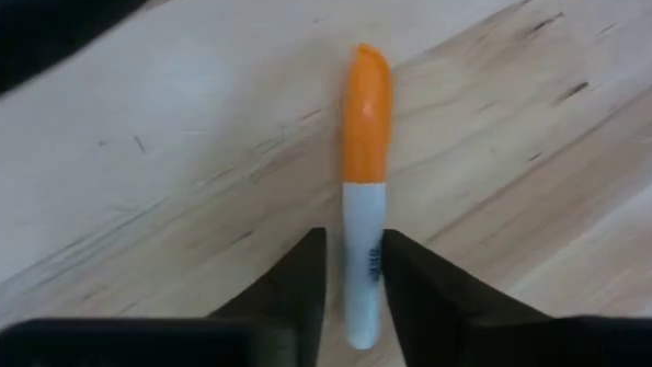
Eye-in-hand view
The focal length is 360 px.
Relative to the camera, point (369, 191) sits at a depth of 3.3 inches.
The marker located at (362, 194) appears at a camera distance of 3.3 inches.
Between point (25, 357) and point (151, 301), the one lying at greater depth is point (151, 301).
The z-distance from the camera to point (524, 171) is 3.7 inches.
Between point (344, 31) and point (201, 360), the one that lies farther from the camera is point (344, 31).
